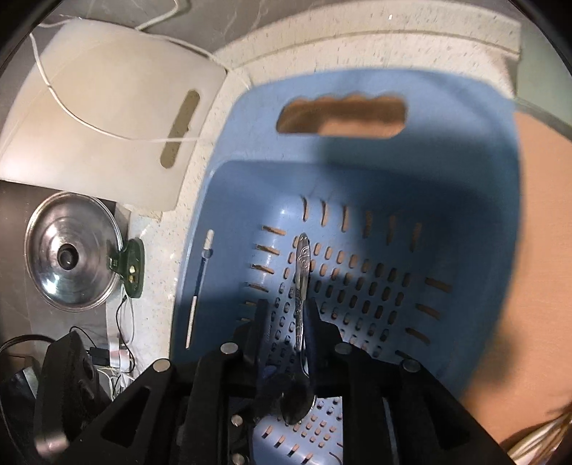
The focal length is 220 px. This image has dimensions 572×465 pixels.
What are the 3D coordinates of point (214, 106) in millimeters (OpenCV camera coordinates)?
(-119, -215, 320)

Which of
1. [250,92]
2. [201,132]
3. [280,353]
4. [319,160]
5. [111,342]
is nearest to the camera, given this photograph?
[319,160]

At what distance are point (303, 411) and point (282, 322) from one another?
82 mm

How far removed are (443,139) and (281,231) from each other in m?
0.147

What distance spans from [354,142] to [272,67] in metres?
0.261

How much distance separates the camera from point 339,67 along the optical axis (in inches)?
7.62

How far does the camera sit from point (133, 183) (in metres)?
0.268

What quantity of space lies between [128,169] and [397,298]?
357 millimetres

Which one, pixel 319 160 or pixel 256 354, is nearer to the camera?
pixel 256 354

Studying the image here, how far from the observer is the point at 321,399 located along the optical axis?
14.4 centimetres

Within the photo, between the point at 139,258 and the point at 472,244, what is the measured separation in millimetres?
496

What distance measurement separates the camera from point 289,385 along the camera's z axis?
0.421 feet

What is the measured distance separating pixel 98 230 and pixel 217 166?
0.479m

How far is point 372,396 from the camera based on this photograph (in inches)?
2.05

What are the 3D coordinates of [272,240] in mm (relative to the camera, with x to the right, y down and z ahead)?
(-12, 7, 194)

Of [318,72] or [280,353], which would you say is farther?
[280,353]

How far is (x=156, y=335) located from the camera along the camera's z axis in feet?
1.085

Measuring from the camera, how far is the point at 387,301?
0.134m

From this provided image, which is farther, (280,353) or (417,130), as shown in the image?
(280,353)

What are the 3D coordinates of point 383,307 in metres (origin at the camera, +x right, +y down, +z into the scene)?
(0.066, 0.050, 0.135)

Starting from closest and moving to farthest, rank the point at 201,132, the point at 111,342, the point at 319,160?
the point at 319,160
the point at 201,132
the point at 111,342

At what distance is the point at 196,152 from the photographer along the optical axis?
0.319 metres

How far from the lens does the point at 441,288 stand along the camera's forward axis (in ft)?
0.365
